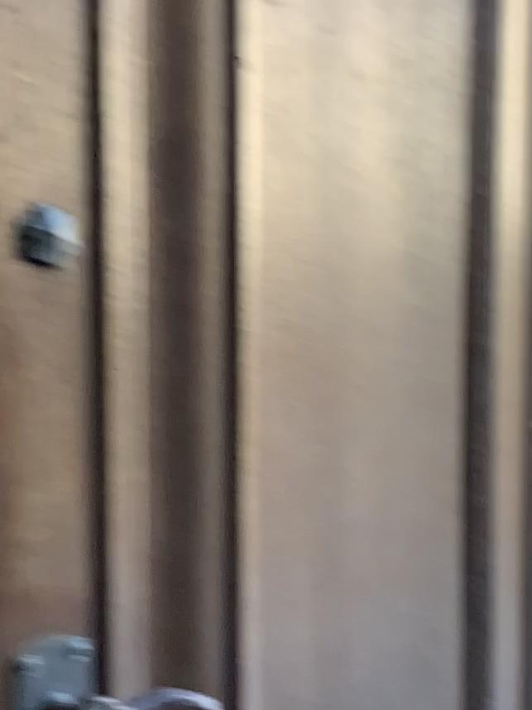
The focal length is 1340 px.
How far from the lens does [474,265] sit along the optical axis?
174 centimetres

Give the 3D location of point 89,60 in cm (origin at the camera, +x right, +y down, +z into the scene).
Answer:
(-17, -29, 130)

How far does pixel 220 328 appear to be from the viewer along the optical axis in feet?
4.64

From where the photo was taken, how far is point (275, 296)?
1485 mm

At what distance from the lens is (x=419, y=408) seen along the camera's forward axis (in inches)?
66.6

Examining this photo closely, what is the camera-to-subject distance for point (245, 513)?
1.45 meters

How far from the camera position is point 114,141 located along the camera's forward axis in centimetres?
133

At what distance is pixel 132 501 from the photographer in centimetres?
137

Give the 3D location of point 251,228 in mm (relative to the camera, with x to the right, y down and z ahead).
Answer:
(-16, -135, 1430)

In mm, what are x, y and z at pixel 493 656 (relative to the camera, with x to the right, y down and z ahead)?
(309, 410, 1820)

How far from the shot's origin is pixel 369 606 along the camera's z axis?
1641mm

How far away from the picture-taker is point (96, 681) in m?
1.34
